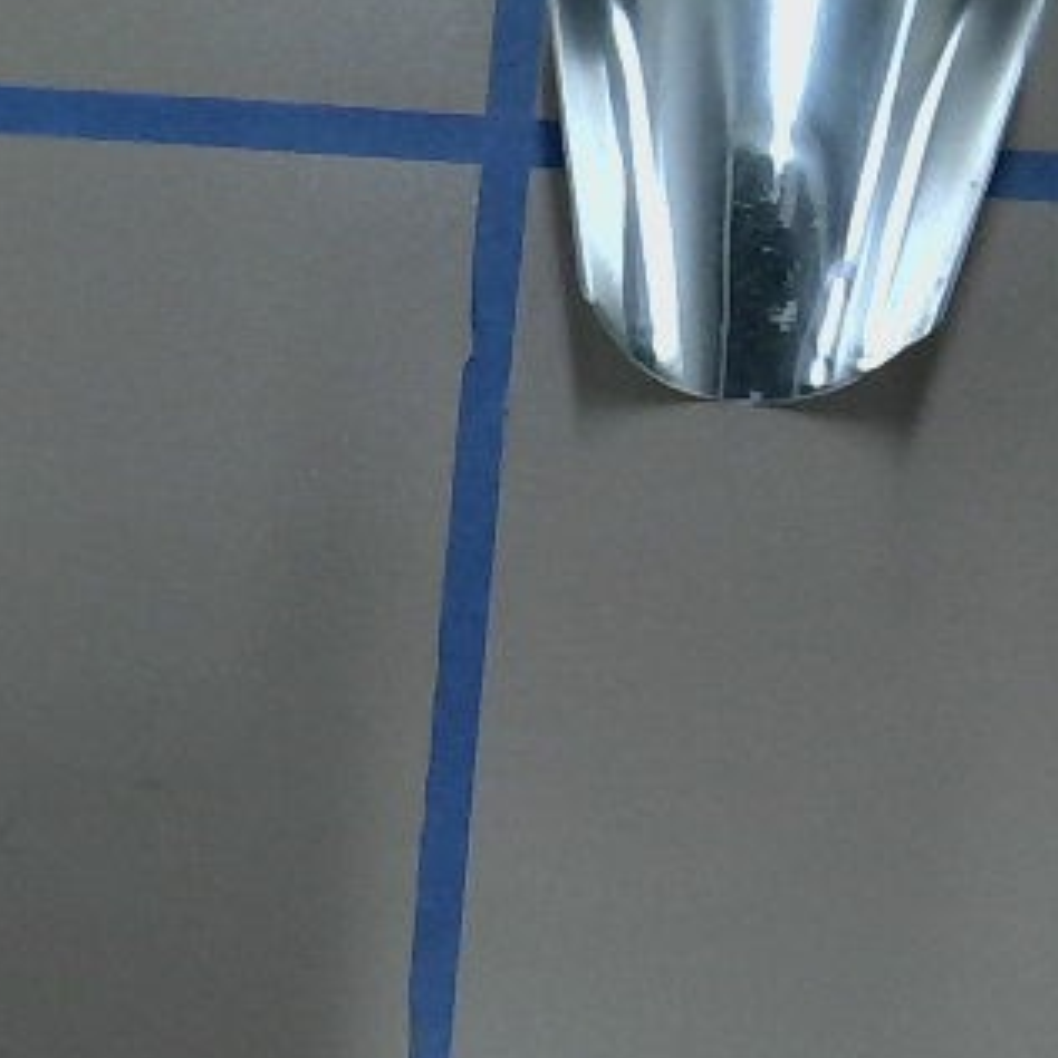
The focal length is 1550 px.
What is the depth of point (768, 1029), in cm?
31.5
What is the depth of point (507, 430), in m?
0.315
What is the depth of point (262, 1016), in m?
0.320
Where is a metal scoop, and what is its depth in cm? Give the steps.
Pixel: (785, 98)
Opposite edges: (570, 167), (989, 167)
Size in the image = 989 − 570 = 419 px
Actual size ≈ 7.7 cm
Distance from the camera = focal length × actual size / size in the image = 1550 × 7.7 / 419 = 28.5 cm
